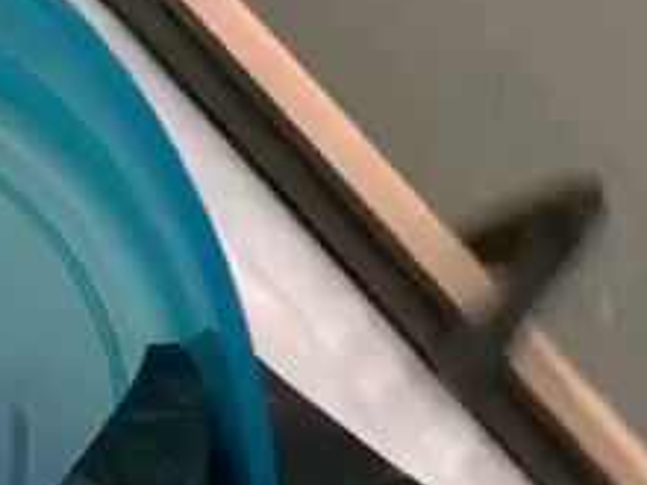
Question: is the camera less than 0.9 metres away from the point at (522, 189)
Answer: no

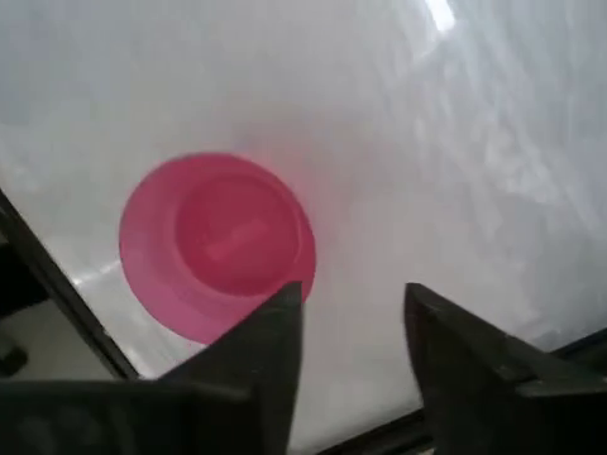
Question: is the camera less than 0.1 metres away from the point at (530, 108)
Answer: no

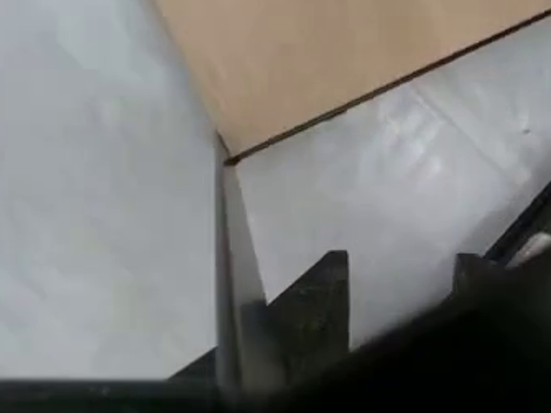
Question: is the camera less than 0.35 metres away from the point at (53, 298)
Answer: yes

